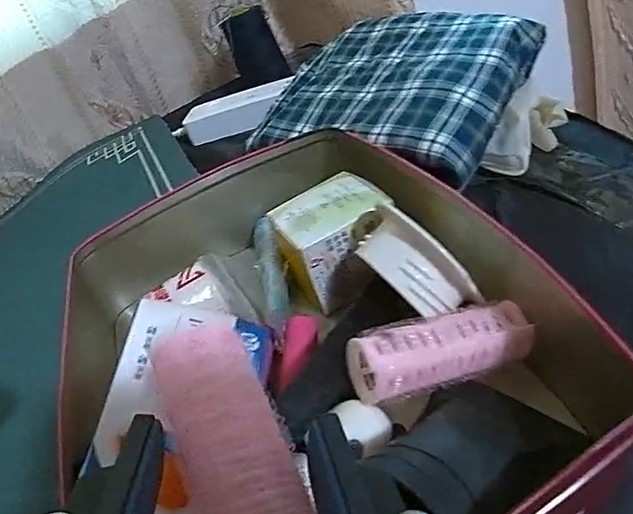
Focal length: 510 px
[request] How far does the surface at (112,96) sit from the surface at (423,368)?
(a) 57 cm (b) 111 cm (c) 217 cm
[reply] a
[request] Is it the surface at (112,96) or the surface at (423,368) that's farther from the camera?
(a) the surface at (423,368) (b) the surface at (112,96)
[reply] b
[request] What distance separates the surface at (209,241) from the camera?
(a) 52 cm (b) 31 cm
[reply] b
